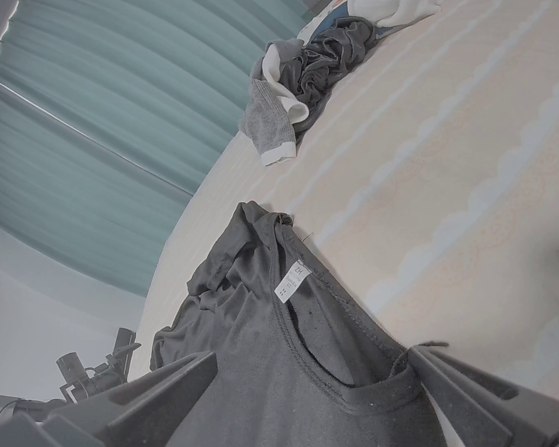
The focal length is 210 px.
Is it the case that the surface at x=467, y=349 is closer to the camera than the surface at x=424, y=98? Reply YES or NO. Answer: YES
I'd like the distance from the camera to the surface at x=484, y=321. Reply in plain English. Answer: 6.0 centimeters from the camera.
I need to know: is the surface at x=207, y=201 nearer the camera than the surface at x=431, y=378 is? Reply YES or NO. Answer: NO
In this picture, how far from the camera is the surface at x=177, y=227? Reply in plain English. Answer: Roughly 129.5 centimeters.
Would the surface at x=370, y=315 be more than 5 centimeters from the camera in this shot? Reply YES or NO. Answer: YES
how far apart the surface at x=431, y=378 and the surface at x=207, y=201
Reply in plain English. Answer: ~77.4 centimeters
